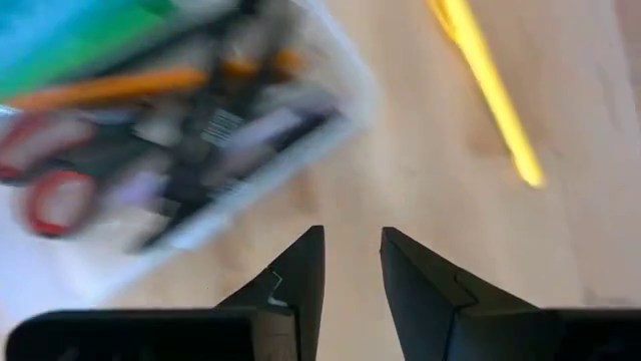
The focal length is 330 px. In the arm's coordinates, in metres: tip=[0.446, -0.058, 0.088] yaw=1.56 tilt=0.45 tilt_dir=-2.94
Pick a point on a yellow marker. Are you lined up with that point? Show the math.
Yellow marker: at (485, 90)
Going straight down, the gripper lands at: (355, 229)
Gap right in the picture: about 0.078 m
Gap up in the picture: about 0.081 m
Picture right, in the arm's axes = (cos(yaw), sin(yaw)) = (cos(1.56), sin(1.56)) = (0.011, 1.000)
Picture up, in the arm's axes = (-sin(yaw), cos(yaw)) = (-1.000, 0.011)
Move = gap right * picture right + gap up * picture up = 0.078 * (0.011, 1.000) + 0.081 * (-1.000, 0.011) = (-0.080, 0.079) m
New position = tip + move = (0.446, -0.058) + (-0.080, 0.079) = (0.366, 0.021) m
Distance to move = sqrt((-0.080)^2 + 0.079^2) = 0.112 m
Lined up (within 0.02 m)? 0.112 >= 0.02, so no
